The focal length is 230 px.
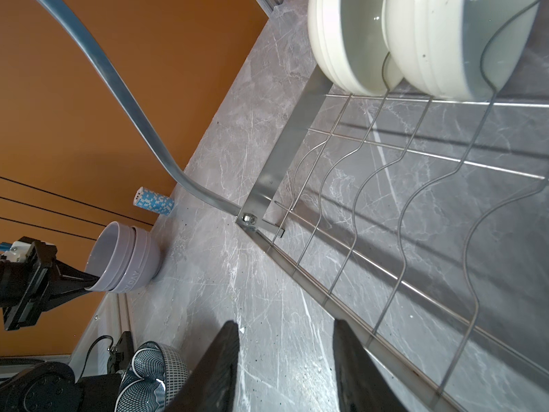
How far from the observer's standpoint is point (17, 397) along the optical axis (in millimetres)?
290

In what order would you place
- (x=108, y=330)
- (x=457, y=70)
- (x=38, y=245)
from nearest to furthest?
(x=457, y=70) < (x=38, y=245) < (x=108, y=330)

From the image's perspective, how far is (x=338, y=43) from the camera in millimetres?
158

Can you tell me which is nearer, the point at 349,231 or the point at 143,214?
the point at 349,231

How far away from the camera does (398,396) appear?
0.160 meters

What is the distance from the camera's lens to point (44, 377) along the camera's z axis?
0.313m

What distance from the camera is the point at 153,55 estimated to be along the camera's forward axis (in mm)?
503

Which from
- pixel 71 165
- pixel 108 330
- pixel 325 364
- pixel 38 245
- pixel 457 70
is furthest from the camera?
pixel 108 330

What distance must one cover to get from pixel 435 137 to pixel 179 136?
0.550 meters

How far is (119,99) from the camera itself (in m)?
0.156

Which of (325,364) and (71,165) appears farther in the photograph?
(71,165)

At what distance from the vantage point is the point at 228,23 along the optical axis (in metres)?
0.558

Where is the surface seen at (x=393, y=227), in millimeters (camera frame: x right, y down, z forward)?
(105, 18, 198)

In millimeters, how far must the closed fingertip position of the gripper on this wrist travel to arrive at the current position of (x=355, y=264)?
134

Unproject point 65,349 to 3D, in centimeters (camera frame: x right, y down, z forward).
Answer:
(-52.9, 34.0, 62.0)

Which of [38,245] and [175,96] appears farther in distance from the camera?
[175,96]

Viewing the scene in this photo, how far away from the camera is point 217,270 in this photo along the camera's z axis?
0.345 meters

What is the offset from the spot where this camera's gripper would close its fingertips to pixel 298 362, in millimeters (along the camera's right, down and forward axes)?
(17, 87, 121)

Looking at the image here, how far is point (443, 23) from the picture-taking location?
107mm

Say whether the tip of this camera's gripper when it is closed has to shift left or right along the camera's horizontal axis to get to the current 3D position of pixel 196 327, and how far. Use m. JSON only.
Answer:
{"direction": "left", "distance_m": 0.115}

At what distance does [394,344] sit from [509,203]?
0.124 meters

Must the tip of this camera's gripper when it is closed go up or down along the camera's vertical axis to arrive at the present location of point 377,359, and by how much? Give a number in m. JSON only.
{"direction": "down", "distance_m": 0.057}

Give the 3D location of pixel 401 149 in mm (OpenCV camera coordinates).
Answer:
(120, -50, 211)

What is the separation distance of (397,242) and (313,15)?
180 millimetres

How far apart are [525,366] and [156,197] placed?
562 mm

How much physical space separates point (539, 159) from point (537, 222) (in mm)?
42

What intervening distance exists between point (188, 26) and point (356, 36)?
1.660ft
